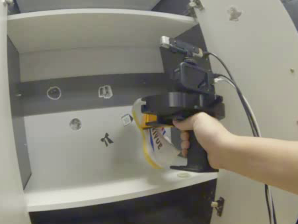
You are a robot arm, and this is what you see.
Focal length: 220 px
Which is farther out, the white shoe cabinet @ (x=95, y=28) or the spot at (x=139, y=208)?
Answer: the spot at (x=139, y=208)
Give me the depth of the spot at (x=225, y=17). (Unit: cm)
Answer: approx. 44.7 cm
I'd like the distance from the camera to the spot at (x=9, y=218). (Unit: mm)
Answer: approx. 231 mm
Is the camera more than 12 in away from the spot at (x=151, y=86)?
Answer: yep
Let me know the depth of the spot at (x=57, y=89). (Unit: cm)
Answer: approx. 61.1 cm
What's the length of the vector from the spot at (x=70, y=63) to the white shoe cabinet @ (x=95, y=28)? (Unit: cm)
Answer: approx. 17.6 cm
